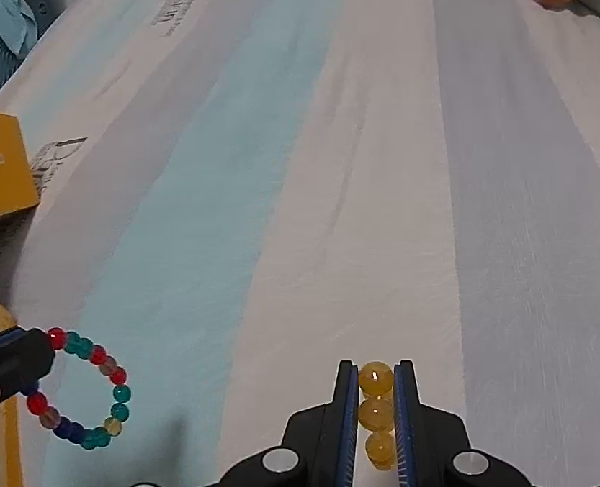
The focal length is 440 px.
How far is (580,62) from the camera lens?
472 millimetres

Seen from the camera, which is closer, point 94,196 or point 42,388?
point 42,388

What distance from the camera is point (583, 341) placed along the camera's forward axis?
240 mm

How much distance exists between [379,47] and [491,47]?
0.154m

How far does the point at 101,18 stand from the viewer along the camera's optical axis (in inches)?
35.47

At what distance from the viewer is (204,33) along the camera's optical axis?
0.713 m

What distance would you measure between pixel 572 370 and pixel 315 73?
0.451m

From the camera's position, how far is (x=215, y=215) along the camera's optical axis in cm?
39.3

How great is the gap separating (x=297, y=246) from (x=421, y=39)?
1.290 ft

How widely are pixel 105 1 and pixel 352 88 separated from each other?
2.841 ft

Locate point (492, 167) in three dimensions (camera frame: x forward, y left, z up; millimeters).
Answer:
(364, -168, 70)

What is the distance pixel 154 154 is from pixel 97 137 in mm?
143

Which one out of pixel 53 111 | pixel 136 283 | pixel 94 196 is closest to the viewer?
pixel 136 283

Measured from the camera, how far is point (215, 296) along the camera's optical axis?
1.081ft

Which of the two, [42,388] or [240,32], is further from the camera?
[240,32]

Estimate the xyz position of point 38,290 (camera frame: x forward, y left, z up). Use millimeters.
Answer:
(384, 262, -42)

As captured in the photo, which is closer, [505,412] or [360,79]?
[505,412]

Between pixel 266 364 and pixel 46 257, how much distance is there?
289 millimetres

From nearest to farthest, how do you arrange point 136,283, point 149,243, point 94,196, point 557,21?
1. point 136,283
2. point 149,243
3. point 94,196
4. point 557,21

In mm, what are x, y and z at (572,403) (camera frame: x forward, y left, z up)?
(218, -161, -97)

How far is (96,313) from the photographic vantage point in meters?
0.346

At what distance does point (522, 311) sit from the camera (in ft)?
0.871

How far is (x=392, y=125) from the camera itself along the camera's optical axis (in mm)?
434
